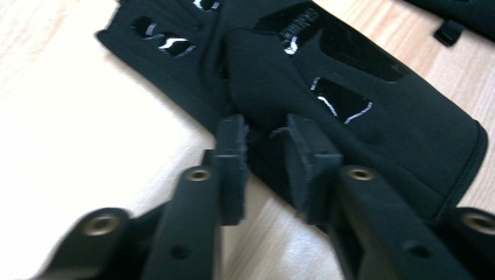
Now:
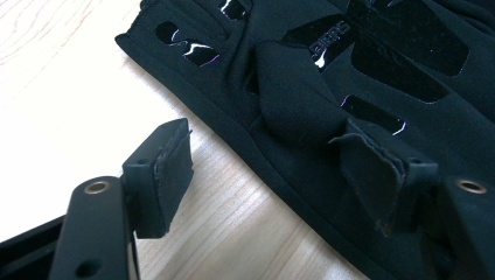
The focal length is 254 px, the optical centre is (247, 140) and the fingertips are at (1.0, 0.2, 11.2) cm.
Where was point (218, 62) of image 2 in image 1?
[193, 52]
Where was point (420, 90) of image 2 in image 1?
[382, 71]
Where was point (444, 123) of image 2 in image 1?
[404, 100]
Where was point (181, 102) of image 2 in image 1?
[163, 92]
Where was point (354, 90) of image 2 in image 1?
[323, 72]
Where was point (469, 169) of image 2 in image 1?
[428, 141]
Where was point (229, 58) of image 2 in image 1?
[202, 48]
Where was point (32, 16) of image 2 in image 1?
[9, 24]
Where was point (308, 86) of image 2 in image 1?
[279, 70]
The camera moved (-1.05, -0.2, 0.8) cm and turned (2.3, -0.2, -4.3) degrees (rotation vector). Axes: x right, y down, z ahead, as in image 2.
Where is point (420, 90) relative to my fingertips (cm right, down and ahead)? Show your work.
Match in image 1: (382, 71)
Lens distortion: small
With the camera's turn undone = (382, 71) rotated by (-2.3, 0.2, 4.3) degrees = (386, 92)
Shift in x = 386 − 420 = -34 px
Pixels from centre = 386 − 247 = 139 px
Depth = (focal length × move right − pixels from centre × move ahead) / shift = (254 × (-1.05) − 139 × 0.8) / (-34) = (-266.7 − 111.2) / (-34) = -377.9 / (-34) = 11.1 cm
Right of the camera = (x − centre x) × depth / focal length = (420 − 247) × 11.1 / 254 = 7.6 cm
Down from the camera = (y − centre y) × depth / focal length = (90 − 140) × 11.1 / 254 = -2.2 cm
From the fingertips = (right, down, depth) − fingertips = (7.6, -2.2, 11.1) − (1.0, 0.2, 11.2) = (6.6, -2.4, -0.1) cm
Would closing now pinch that exact spot? no
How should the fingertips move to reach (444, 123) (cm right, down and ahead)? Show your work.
Match in image 1: (404, 100)
Lens distortion: small
With the camera's turn undone = (404, 100) rotated by (-2.3, 0.2, 4.3) degrees = (407, 122)
Shift in x = 407 − 444 = -37 px
Pixels from centre = 407 − 247 = 160 px
Depth = (focal length × move right − pixels from centre × move ahead) / shift = (254 × (-1.05) − 160 × 0.8) / (-37) = (-266.7 − 128) / (-37) = -394.7 / (-37) = 10.7 cm
Right of the camera = (x − centre x) × depth / focal length = (444 − 247) × 10.7 / 254 = 8.3 cm
Down from the camera = (y − centre y) × depth / focal length = (123 − 140) × 10.7 / 254 = -0.7 cm
From the fingertips = (right, down, depth) − fingertips = (8.3, -0.7, 10.7) − (1.0, 0.2, 11.2) = (7.3, -0.9, -0.5) cm
Would closing now pinch that exact spot? no
